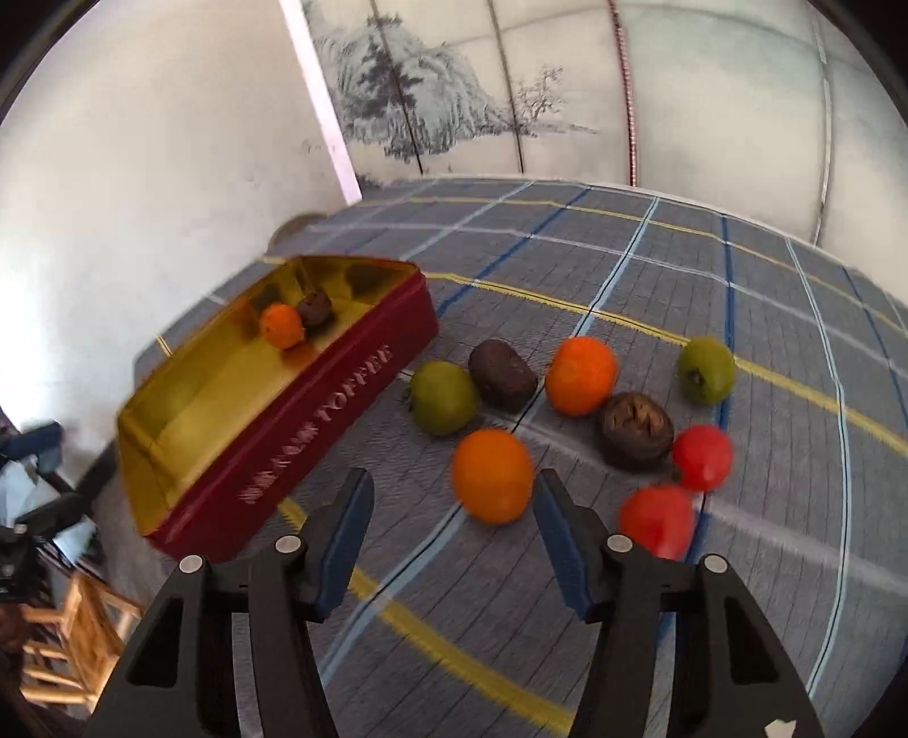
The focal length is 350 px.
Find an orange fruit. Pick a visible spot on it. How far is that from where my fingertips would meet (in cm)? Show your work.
Where the fingertips would meet: at (454, 482), depth ≈ 12.9 cm
Orange fruit: at (490, 467), depth ≈ 13.2 cm
Forward = object depth - fingertip depth = 13.2 - 12.9 = 0.3 cm
Right of the fingertips ≈ 1.4 cm
Down from the fingertips ≈ -0.5 cm
Distance = sqrt(forward^2 + right^2 + down^2) = sqrt(0.3^2 + 1.4^2 + (-0.5)^2) = 1.5 cm
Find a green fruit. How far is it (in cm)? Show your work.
Pixel: (442, 390)
Edge pixels: (441, 361), (447, 434)
Apparent span = sqrt((447 - 441)^2 + (434 - 361)^2) = 73 px
True span ≈ 3.6 cm
Distance from the camera = focal length * true span / apparent span = 350 * 3.6 / 73 = 17.3 cm
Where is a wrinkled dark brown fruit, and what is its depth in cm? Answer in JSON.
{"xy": [635, 431], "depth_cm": 13.5}
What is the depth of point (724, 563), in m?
0.056
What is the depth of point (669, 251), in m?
0.277
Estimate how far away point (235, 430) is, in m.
0.221
